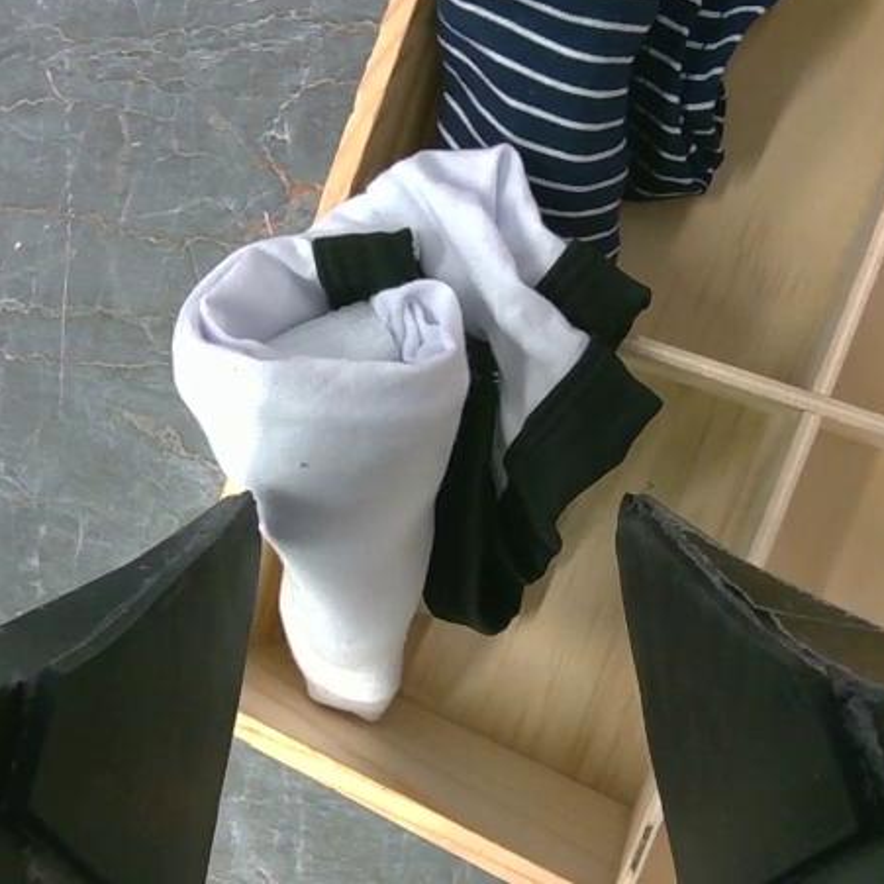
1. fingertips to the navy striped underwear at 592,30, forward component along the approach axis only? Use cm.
It's 8.1 centimetres.
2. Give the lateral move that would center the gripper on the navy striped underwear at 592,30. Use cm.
Roughly 3.0 centimetres to the right for the navy striped underwear at 592,30.
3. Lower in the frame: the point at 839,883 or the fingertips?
The point at 839,883 is lower in the frame.
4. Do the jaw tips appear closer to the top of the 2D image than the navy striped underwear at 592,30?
No.
